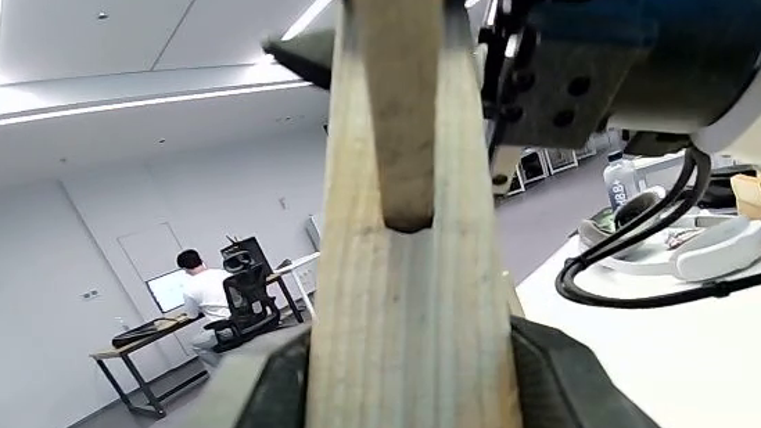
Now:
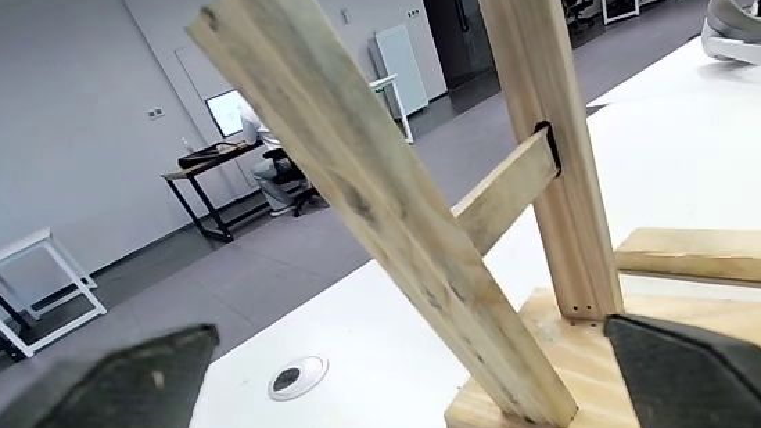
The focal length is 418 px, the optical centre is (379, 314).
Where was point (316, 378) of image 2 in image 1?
out of view
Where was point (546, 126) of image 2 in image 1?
moved
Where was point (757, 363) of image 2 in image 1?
on the gripper
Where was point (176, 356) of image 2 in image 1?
on the gripper
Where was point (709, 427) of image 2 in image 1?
on the gripper
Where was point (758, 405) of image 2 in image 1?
on the gripper
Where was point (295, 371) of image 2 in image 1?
out of view
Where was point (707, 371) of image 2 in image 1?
on the gripper
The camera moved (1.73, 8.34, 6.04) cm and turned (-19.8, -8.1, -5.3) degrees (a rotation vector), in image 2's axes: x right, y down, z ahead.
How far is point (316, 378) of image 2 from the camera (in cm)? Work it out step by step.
In image 1: out of view, so can't triangulate
Estimated depth ≈ 39.2 cm
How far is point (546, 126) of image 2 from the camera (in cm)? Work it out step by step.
In image 1: it moved, so can't triangulate
Estimated depth ≈ 22.0 cm
